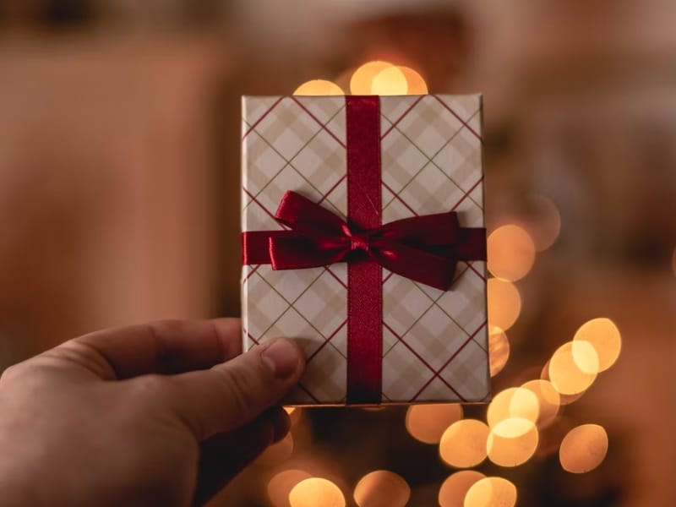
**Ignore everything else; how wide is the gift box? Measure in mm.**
97

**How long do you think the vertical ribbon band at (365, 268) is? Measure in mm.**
121

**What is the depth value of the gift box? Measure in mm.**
402

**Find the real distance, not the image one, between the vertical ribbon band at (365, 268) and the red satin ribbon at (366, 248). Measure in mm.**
10

